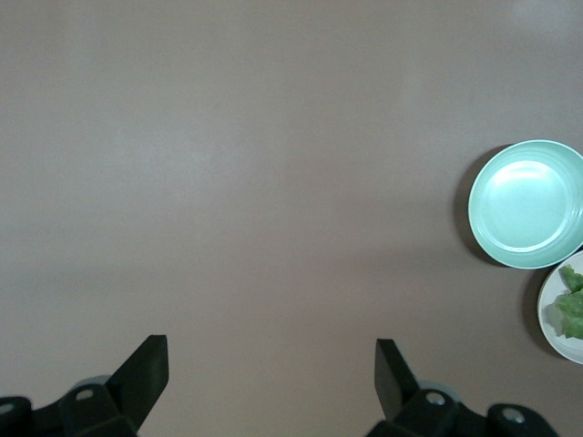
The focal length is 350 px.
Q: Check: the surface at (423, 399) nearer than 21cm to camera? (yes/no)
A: Yes
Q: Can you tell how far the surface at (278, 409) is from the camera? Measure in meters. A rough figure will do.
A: 0.61m from the camera.
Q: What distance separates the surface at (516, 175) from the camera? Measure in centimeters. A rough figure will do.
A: Approximately 55cm.
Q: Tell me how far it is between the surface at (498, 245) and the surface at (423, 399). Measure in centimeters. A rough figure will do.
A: I get 54cm.
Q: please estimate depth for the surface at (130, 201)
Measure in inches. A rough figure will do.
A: Roughly 22in from the viewpoint.
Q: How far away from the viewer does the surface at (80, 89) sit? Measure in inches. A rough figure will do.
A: The camera is 22in from the surface at (80, 89).
